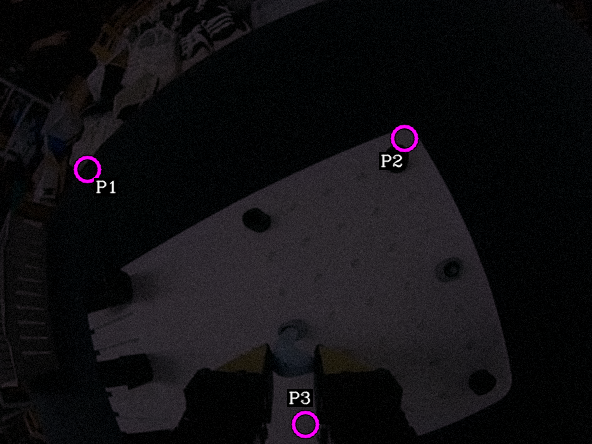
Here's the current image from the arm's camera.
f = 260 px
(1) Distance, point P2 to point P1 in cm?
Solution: That's roughly 34.7 centimeters.
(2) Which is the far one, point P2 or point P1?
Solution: Point P1, by depth.
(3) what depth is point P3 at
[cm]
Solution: About 11.1 centimeters.
